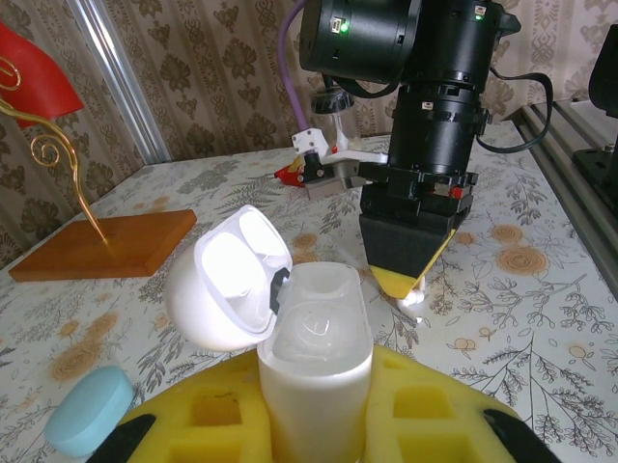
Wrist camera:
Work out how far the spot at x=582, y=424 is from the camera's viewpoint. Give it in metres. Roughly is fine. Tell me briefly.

The camera is separated from the spot at x=582, y=424 by 0.20 m.

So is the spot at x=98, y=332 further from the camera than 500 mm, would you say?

No.

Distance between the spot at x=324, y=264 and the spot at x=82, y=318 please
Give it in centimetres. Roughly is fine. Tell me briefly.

A string stretched from the spot at x=324, y=264 to the spot at x=82, y=318 would measure 38 cm.

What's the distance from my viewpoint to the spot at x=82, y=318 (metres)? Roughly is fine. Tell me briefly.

The distance from the camera to the spot at x=82, y=318 is 0.39 m.

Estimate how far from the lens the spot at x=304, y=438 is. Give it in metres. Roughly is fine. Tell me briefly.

The z-distance from the camera to the spot at x=304, y=438 is 0.06 m.

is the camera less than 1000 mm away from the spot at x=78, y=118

Yes.

